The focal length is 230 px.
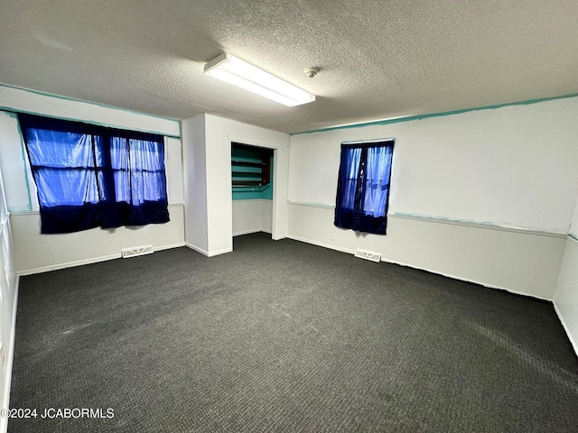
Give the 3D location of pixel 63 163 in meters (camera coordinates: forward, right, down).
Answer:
(3.14, -3.11, -0.73)

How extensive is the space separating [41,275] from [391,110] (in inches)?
209

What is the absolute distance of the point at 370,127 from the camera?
12.9 feet

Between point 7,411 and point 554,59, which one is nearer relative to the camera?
point 7,411

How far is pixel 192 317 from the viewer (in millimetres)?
2256

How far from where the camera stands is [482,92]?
97.2 inches

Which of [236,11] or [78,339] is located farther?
[78,339]

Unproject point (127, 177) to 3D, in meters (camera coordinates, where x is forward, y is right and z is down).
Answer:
(3.67, -2.60, -0.63)

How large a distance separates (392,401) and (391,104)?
313 cm

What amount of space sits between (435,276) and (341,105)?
2843 mm

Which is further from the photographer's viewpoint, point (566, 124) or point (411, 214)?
point (411, 214)

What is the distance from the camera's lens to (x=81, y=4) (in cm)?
135

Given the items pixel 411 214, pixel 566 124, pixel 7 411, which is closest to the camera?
pixel 7 411

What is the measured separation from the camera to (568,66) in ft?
6.12

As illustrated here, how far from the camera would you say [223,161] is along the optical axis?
390cm

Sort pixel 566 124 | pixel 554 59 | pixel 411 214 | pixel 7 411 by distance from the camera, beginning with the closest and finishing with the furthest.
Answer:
pixel 7 411 < pixel 554 59 < pixel 566 124 < pixel 411 214

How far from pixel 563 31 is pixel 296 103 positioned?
210 cm

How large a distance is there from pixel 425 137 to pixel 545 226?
1.80 metres

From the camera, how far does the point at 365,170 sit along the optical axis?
3990 millimetres

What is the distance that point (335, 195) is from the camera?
4527mm

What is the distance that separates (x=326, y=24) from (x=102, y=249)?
13.8 feet

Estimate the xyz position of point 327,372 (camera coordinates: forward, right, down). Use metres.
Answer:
(1.67, 0.28, 1.14)

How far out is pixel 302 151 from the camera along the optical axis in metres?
4.96
